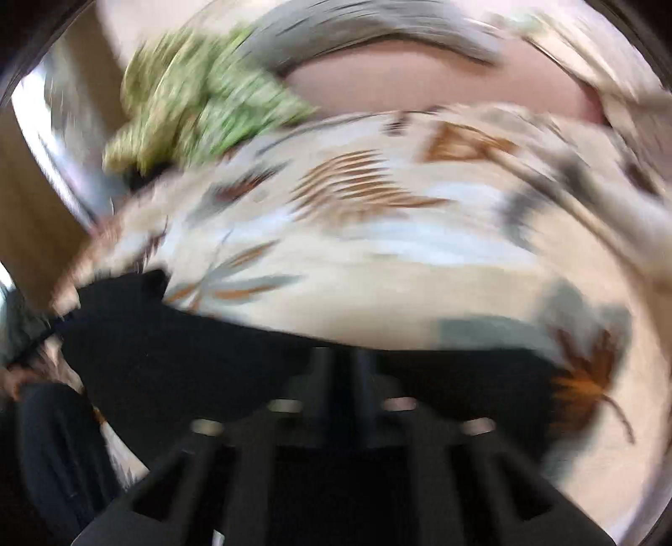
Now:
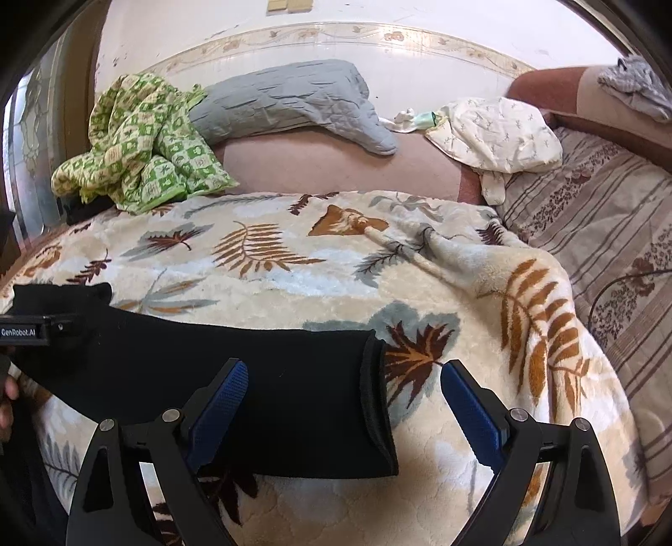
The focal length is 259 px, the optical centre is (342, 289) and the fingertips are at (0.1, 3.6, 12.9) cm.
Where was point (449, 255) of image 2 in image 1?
[619, 208]
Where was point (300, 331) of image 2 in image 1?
[436, 354]
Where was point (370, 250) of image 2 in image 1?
[509, 185]
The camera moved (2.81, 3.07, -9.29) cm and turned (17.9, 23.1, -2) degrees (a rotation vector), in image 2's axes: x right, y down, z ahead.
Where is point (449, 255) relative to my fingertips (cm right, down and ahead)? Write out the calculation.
Match in image 1: (619, 208)
Lens distortion: too large to triangulate
Depth by eye ~ 28.0 cm
Right of the camera ~ 12.3 cm
Down from the camera ~ -3.9 cm
From the fingertips = (right, down, depth) - fingertips = (12.3, -3.9, 28.0) - (0.1, 3.6, 12.9) = (12.2, -7.5, 15.1) cm
Would closing now pinch that exact spot? no
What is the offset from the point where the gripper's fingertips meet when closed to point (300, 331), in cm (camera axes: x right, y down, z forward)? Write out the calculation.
Match in image 1: (436, 354)
Lens distortion: small
Without the rotation = (436, 354) rotated by (-17.9, -23.1, 2) degrees = (328, 446)
Disparity in y = 446 - 331 = 115 px
Pixels from centre = 446 - 289 = 157 px
Depth = (focal length * move down - pixels from centre * move ahead) / disparity = (259 * 3.07 - 157 * (-9.29)) / 115 = (795.13 - (-1458.53)) / 115 = 2253.66 / 115 = 19.6 cm
Right of the camera = (x - centre x) * depth / focal length = (300 - 342) * 19.6 / 259 = -3.2 cm
Down from the camera = (y - centre y) * depth / focal length = (331 - 289) * 19.6 / 259 = 3.2 cm
From the fingertips = (right, down, depth) - fingertips = (-3.2, 3.2, 19.6) - (0.1, 3.6, 12.9) = (-3.3, -0.4, 6.7) cm
Would closing now pinch that exact spot? no
